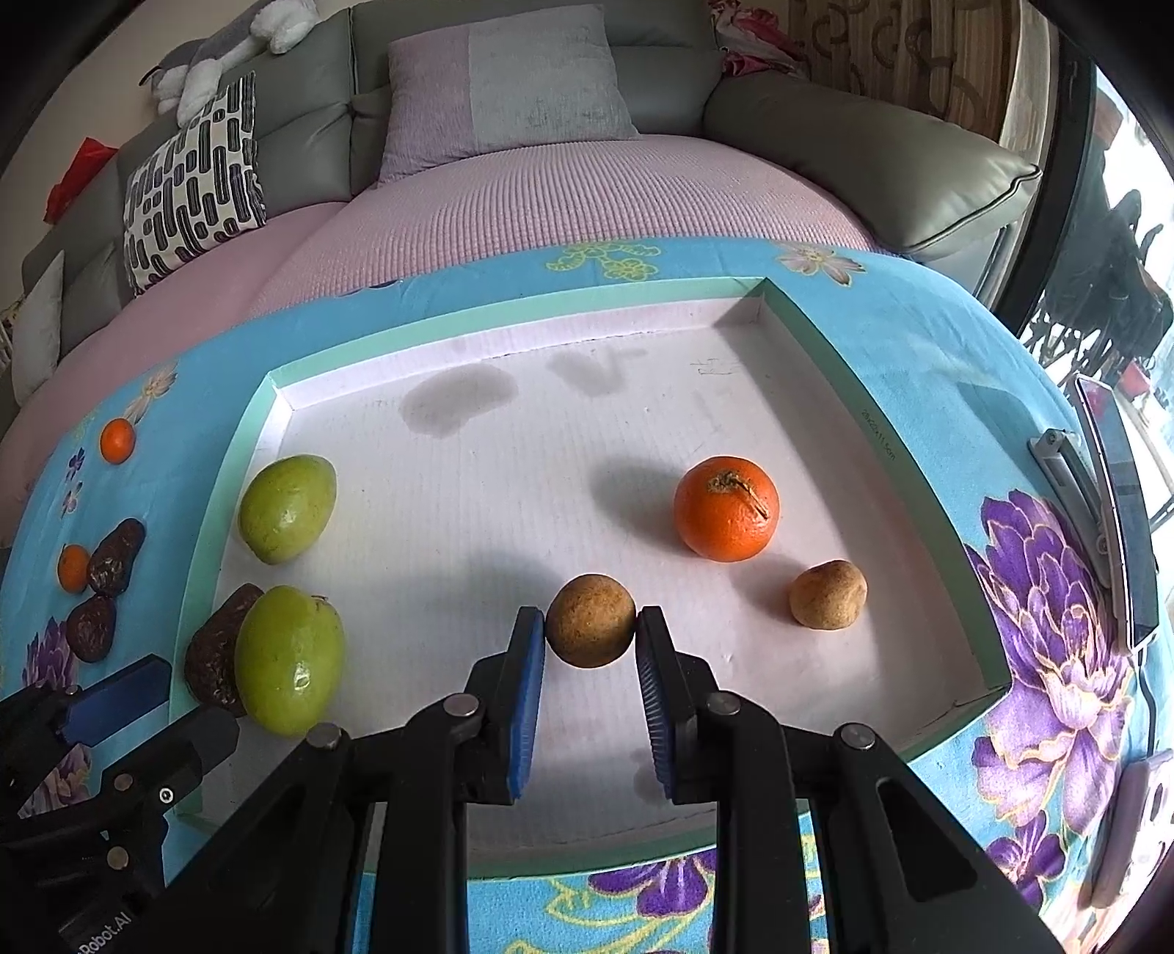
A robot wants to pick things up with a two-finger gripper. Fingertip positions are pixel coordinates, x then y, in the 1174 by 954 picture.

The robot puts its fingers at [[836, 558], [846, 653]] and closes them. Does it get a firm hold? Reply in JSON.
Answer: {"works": true}

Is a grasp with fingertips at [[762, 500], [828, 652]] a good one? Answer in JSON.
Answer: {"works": false, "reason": "blocked"}

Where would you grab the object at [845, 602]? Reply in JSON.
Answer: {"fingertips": [[801, 530], [828, 688]]}

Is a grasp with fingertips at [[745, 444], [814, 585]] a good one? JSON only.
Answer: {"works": false, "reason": "slips"}

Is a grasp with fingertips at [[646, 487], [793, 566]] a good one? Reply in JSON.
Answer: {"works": true}

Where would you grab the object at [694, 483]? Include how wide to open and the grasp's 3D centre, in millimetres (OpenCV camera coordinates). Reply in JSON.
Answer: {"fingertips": [[642, 497], [795, 555]], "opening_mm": 57, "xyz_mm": [46, 7, 149]}

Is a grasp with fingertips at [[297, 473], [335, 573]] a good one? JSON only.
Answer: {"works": true}

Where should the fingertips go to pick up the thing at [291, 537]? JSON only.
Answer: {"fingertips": [[255, 578], [355, 462]]}

